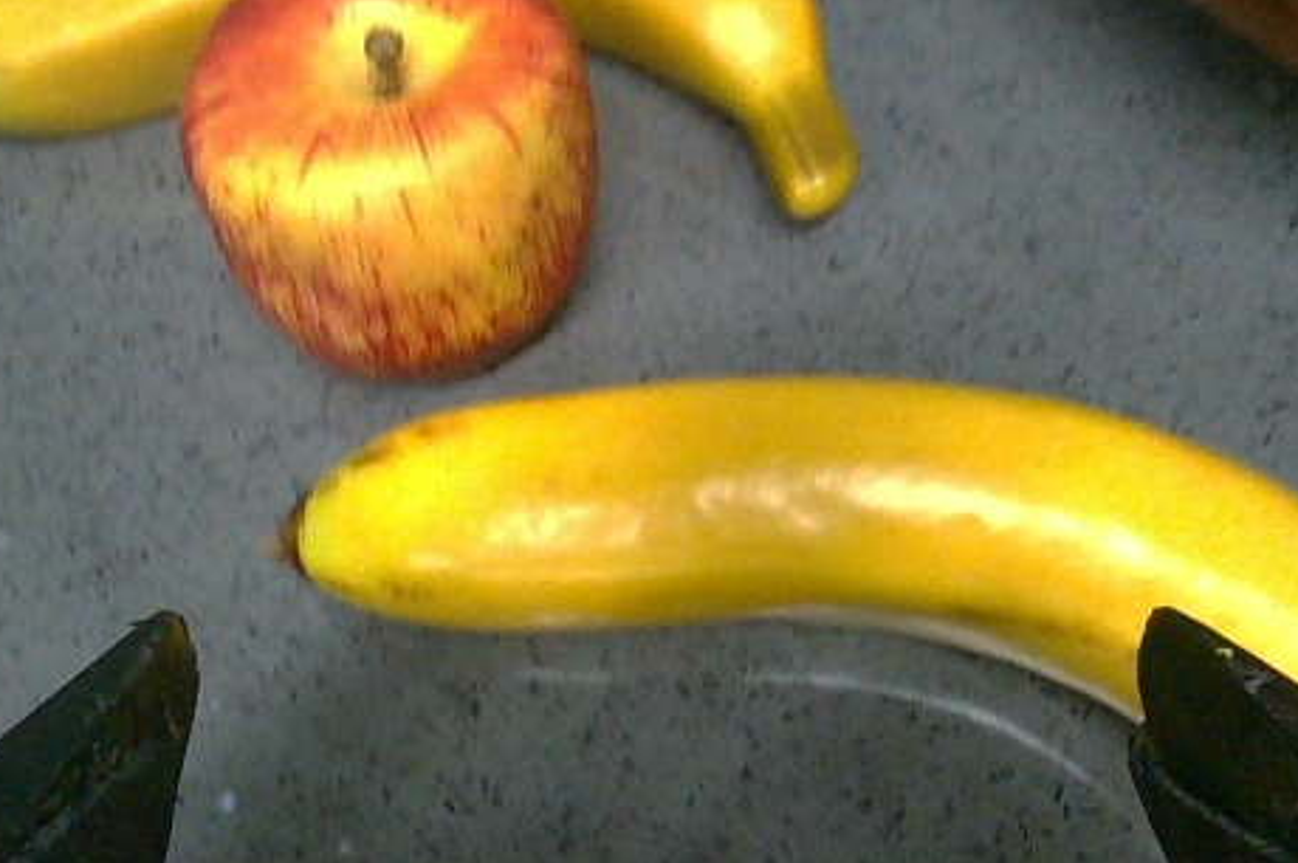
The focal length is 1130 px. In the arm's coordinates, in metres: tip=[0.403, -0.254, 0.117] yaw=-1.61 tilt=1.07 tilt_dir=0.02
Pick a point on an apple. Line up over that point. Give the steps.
Apple: pixel (385, 111)
Going straight down, the gripper lands at: (645, 817)
Error right in the picture ~ -0.037 m
Error up in the picture ~ 0.089 m
Picture right, in the arm's axes = (cos(yaw), sin(yaw)) = (cos(-1.61), sin(-1.61)) = (-0.039, -0.999)
Picture up, in the arm's axes = (-sin(yaw), cos(yaw)) = (0.999, -0.039)
Move = error right * picture right + error up * picture up = -0.037 * (-0.039, -0.999) + 0.089 * (0.999, -0.039) = (0.090, 0.033) m
Goal = tip + move = (0.403, -0.254) + (0.090, 0.033) = (0.493, -0.221) m
Length of the move = sqrt(0.090**2 + 0.033**2) = 0.096 m
Lined up before moving (within 0.02 m)? 0.096 >= 0.02, so no
